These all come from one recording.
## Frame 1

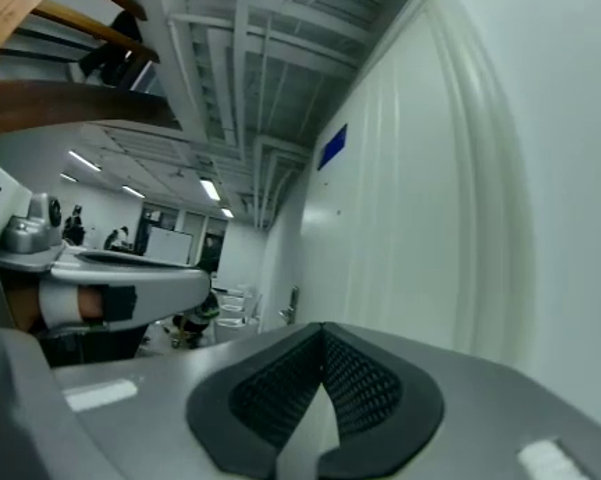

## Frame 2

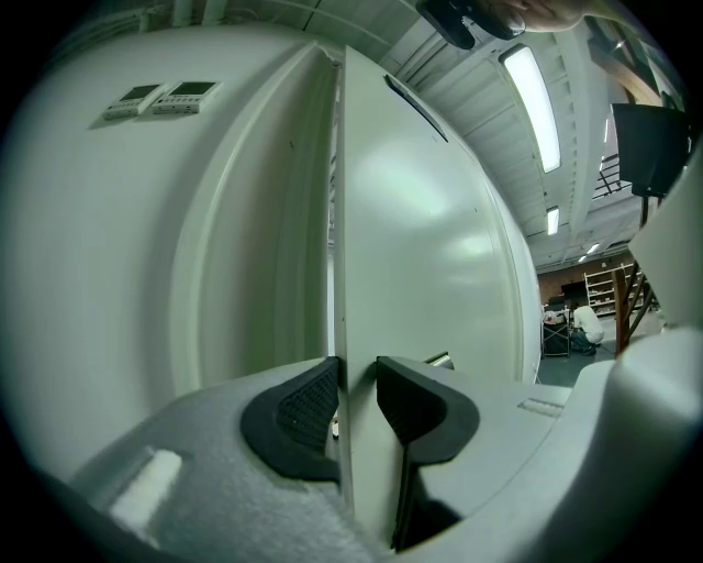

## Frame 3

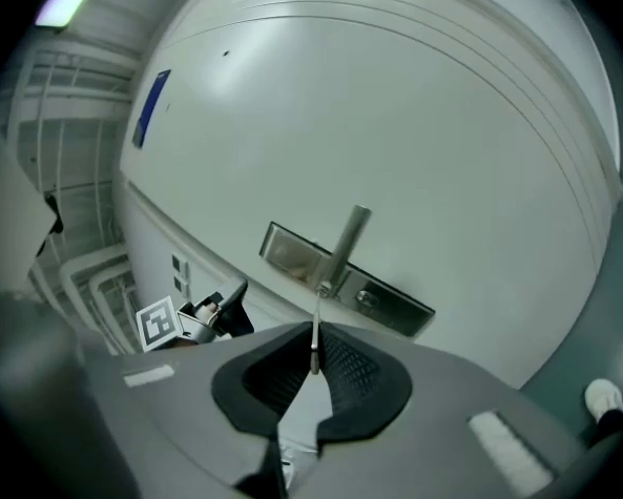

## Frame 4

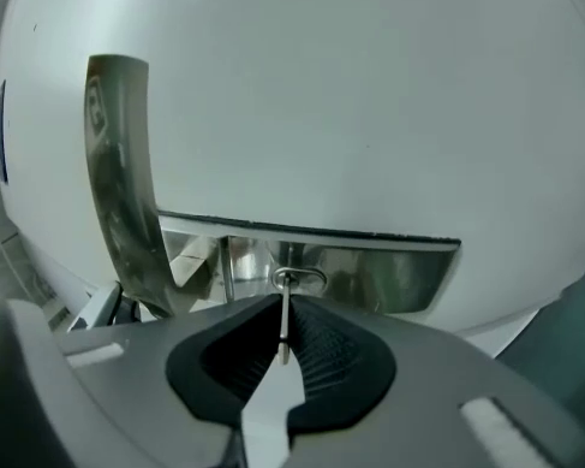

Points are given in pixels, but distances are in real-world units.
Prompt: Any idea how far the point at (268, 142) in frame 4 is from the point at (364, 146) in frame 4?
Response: approximately 6.7 cm

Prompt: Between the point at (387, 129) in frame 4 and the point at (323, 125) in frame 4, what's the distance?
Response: approximately 4.5 cm

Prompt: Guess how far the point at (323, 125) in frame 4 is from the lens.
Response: approximately 10.7 cm

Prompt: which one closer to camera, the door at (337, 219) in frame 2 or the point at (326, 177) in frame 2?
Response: the door at (337, 219) in frame 2

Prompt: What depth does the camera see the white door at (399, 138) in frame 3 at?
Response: approximately 17.6 cm

